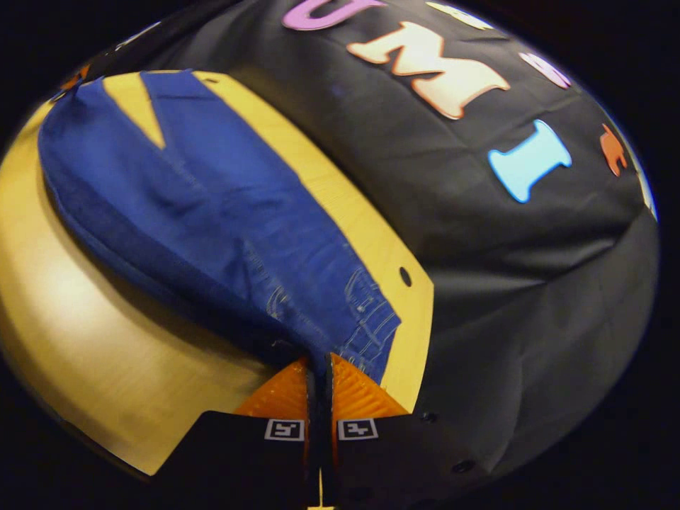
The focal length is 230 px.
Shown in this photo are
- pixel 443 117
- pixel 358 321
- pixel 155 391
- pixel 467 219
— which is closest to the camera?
pixel 155 391

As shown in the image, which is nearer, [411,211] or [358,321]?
[358,321]

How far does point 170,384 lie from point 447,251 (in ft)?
2.114

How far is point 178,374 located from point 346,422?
13.8cm

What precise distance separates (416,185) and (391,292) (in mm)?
291

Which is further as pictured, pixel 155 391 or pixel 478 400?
pixel 478 400

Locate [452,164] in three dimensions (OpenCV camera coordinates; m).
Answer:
(0.266, -0.238, 0.445)

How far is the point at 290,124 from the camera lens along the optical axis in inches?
19.61

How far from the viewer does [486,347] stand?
563 mm

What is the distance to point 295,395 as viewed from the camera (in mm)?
84

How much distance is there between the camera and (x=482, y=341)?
0.593m

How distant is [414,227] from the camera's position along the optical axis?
56.6 centimetres

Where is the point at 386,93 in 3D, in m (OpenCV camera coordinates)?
(0.117, -0.422, 0.393)

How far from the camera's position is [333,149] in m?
0.517

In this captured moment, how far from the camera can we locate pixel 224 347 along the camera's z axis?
0.510 ft

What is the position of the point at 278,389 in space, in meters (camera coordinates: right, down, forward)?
(-0.028, 0.072, 0.087)

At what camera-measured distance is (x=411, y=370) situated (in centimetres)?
35.1

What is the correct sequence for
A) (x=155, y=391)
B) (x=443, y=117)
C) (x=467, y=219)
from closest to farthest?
1. (x=155, y=391)
2. (x=443, y=117)
3. (x=467, y=219)

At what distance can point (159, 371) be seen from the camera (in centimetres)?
10.5

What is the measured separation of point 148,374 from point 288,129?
0.586m

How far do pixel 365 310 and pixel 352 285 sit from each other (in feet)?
0.144

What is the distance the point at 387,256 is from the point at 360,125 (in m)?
0.359

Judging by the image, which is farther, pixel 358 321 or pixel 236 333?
pixel 358 321
